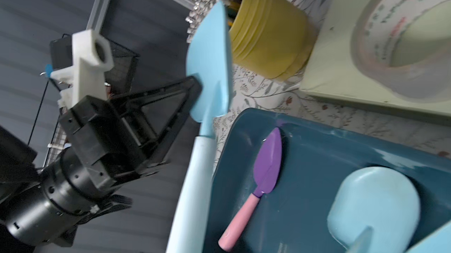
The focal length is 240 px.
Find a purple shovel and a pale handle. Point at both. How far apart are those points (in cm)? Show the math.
Purple shovel: at (268, 161), depth ≈ 39.0 cm
Pale handle: at (230, 237), depth ≈ 39.7 cm
Offset in the image plane ≈ 13.5 cm
Depth offset = 39.7 - 39.0 = 0.7 cm
Distance = √(offset in the image plane² + depth offset²) = √(13.5² + 0.7²) = 13.5 cm
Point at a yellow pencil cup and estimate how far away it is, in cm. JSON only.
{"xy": [272, 32], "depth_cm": 32.2}
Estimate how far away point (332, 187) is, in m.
0.286
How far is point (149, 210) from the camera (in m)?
0.687
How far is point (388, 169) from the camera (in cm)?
22.7
